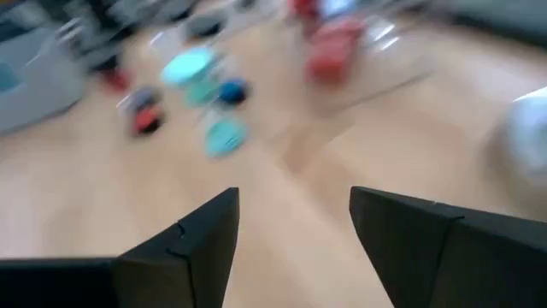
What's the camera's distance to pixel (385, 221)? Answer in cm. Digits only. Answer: 8.1
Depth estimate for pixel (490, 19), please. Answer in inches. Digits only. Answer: 12.7
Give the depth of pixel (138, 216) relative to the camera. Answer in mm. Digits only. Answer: 270
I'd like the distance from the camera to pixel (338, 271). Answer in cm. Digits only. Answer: 19.8
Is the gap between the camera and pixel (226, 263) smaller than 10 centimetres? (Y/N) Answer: Y.
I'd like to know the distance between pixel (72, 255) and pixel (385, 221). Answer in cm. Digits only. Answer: 29.0
